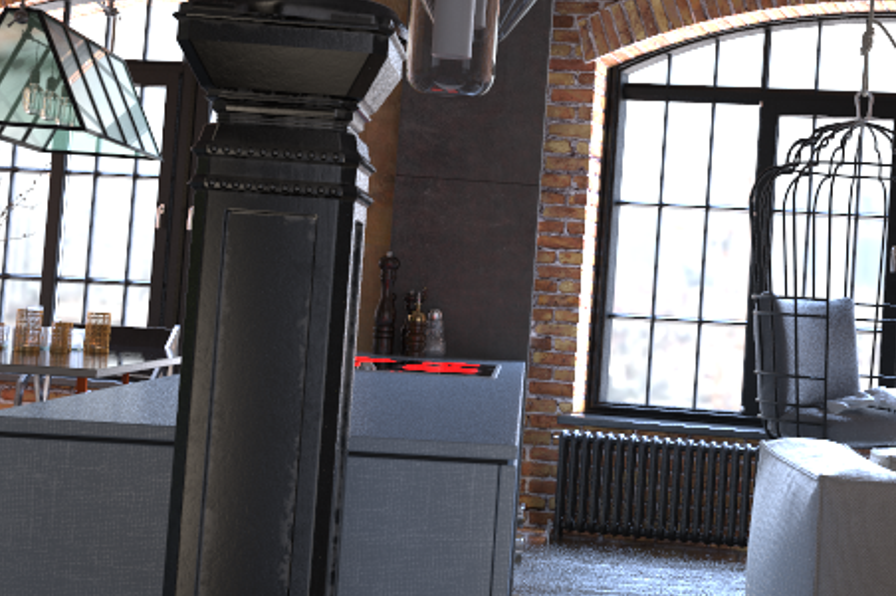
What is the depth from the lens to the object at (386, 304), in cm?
479.0
